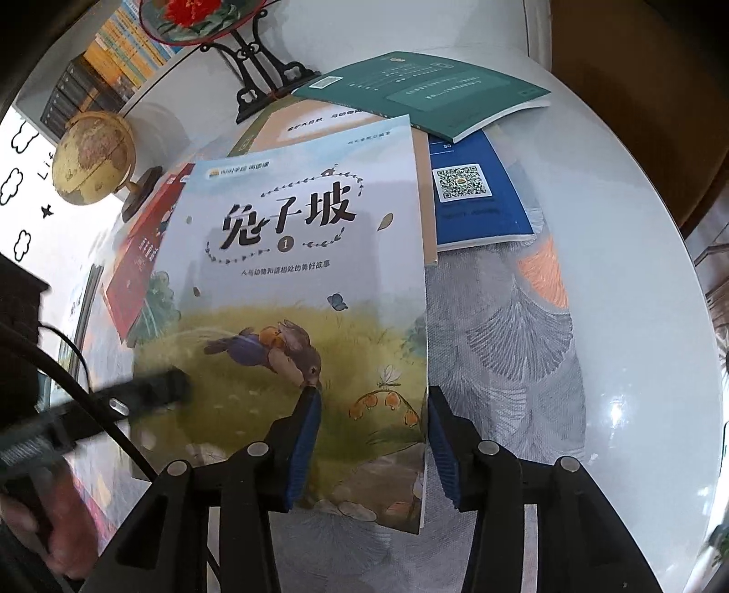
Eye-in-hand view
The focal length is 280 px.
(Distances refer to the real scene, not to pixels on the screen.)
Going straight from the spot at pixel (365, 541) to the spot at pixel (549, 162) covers 26cm.
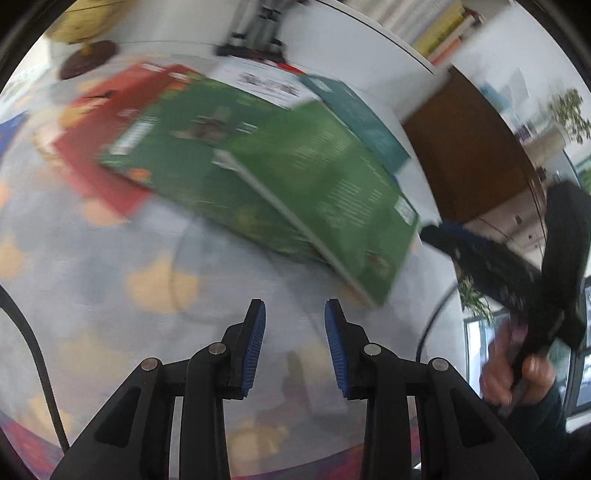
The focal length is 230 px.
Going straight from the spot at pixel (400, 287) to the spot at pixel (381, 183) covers 13cm.
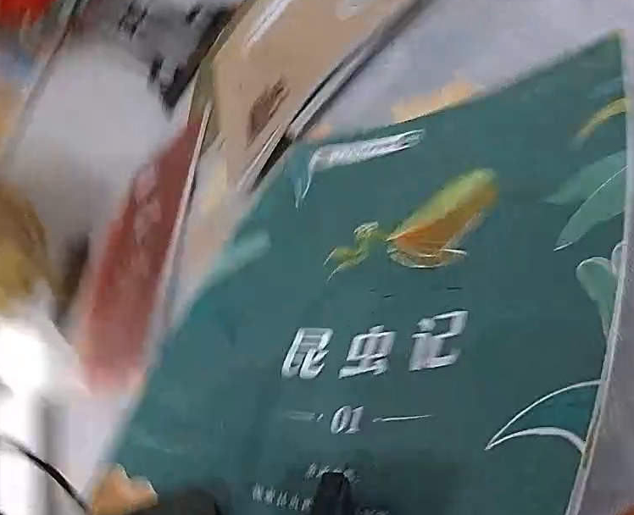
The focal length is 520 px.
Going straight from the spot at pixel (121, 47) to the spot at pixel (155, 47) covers 6cm.
